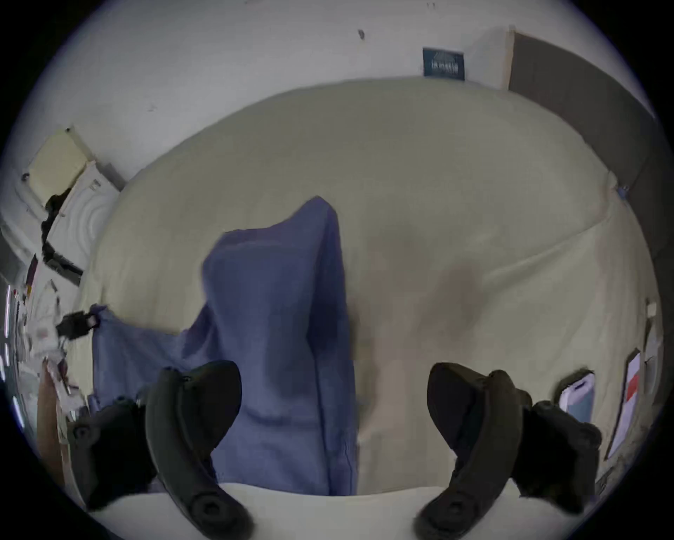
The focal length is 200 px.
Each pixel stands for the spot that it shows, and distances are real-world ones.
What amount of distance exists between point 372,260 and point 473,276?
8.0 centimetres

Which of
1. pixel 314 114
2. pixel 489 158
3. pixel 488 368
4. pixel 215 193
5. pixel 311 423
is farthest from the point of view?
pixel 314 114

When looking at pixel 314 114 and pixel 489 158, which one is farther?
pixel 314 114

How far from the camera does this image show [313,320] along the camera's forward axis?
17.9cm

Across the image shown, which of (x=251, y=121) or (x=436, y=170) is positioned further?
(x=251, y=121)

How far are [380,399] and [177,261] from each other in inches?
10.73

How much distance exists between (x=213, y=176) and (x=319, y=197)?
232mm

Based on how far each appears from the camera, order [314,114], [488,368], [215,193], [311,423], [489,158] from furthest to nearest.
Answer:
[314,114], [215,193], [489,158], [311,423], [488,368]

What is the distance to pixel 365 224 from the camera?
16.7 centimetres

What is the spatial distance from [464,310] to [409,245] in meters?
0.066

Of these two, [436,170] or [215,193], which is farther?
[215,193]

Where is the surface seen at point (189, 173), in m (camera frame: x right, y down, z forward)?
(-0.326, -0.213, 0.327)

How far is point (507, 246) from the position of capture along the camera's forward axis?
13.0 cm

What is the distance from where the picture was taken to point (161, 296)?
0.189m

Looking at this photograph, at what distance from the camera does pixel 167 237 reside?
9.35 inches

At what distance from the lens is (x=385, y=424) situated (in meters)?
0.102

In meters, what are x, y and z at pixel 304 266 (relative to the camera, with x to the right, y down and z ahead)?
(-0.033, -0.004, 0.195)

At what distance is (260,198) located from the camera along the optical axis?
21.4 cm

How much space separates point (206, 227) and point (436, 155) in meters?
0.297

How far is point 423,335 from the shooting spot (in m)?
0.122

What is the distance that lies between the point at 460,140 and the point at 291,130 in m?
0.271

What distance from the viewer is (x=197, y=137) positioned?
500 mm

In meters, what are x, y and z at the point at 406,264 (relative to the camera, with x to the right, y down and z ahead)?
(0.053, -0.004, 0.145)
